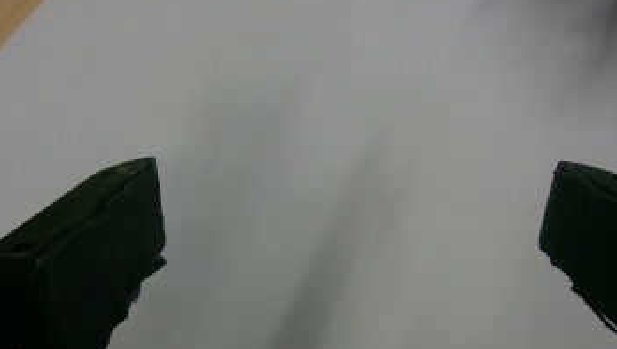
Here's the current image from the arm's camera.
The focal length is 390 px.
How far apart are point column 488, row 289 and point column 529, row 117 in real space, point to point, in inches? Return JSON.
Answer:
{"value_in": 4.5}
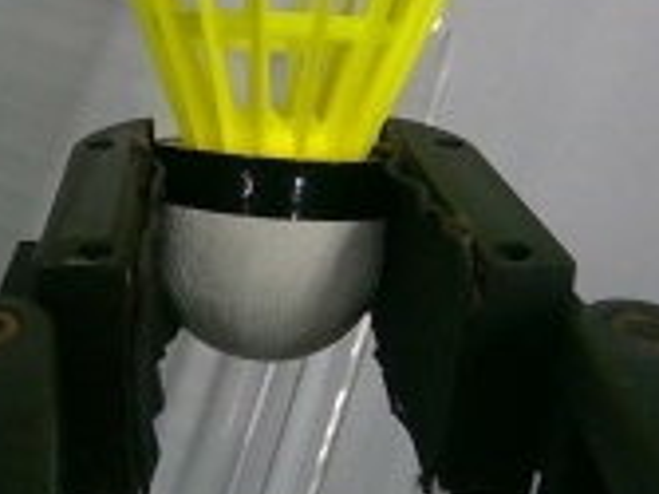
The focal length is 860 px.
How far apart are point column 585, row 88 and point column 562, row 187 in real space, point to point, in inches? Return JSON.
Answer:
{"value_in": 1.1}
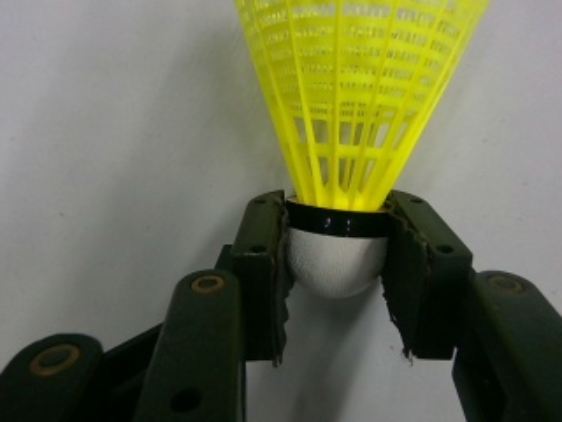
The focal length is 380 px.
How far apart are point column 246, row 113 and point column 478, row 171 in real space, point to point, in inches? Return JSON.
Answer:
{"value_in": 2.9}
